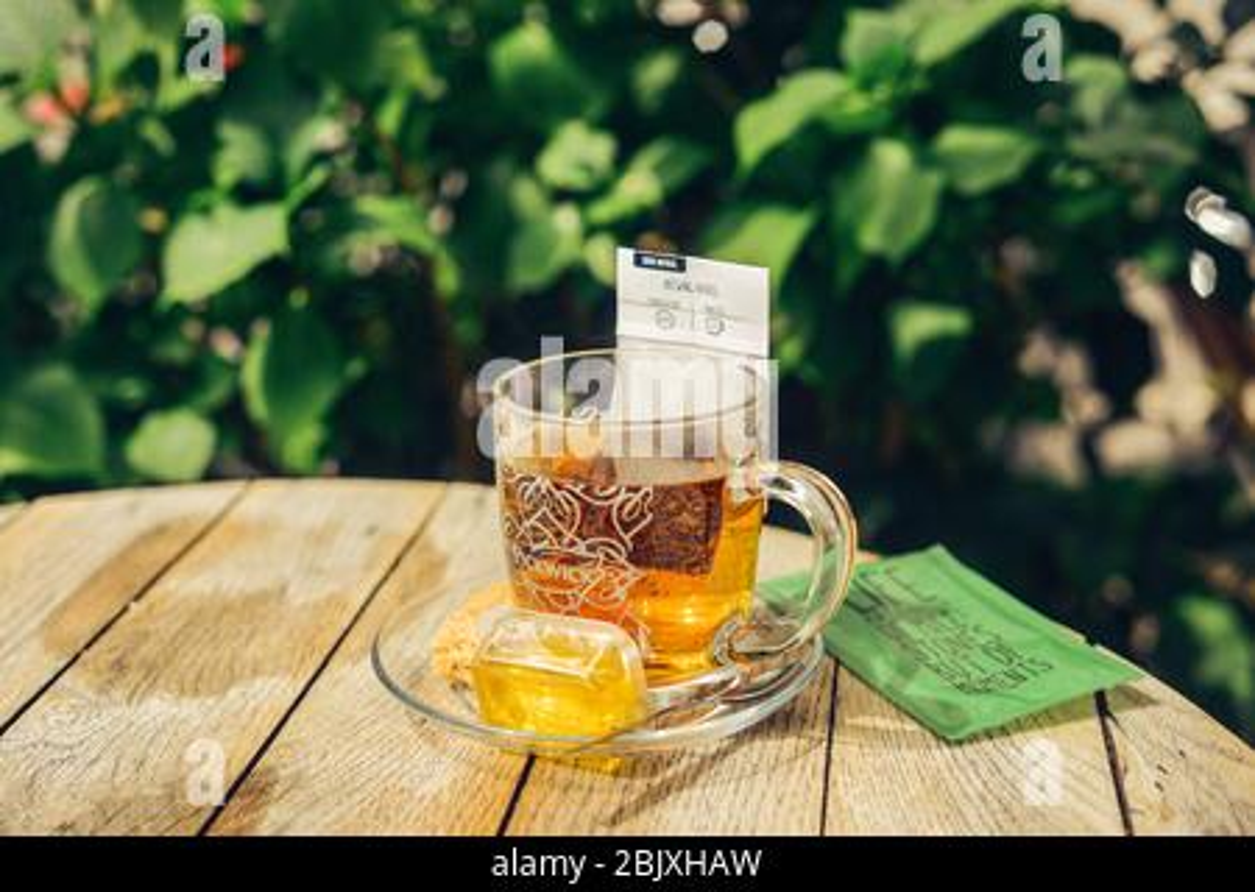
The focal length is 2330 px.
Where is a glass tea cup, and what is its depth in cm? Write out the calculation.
Location: (659, 503)
Edge pixels: (500, 377), (821, 628)
Size in the image = √((821 − 500)² + (628 − 377)²) = 407 px
True size ≈ 12.1 cm
Distance = focal length × true size ÷ size in the image = 2330 × 12.1 ÷ 407 = 69.3 cm
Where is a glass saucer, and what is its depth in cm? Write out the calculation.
Location: (461, 712)
Edge pixels: (372, 662), (790, 701)
Size in the image = √((790 − 372)² + (701 − 662)²) = 420 px
True size ≈ 12.9 cm
Distance = focal length × true size ÷ size in the image = 2330 × 12.9 ÷ 420 = 71.6 cm
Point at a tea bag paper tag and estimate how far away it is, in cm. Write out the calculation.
Location: (690, 324)
Edge pixels: (667, 416), (704, 257)
Size in the image = √((704 − 667)² + (416 − 257)²) = 163 px
True size ≈ 5.0 cm
Distance = focal length × true size ÷ size in the image = 2330 × 5.0 ÷ 163 = 71.5 cm
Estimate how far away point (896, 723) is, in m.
0.690
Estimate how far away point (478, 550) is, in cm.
83.1
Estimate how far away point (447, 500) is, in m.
0.882
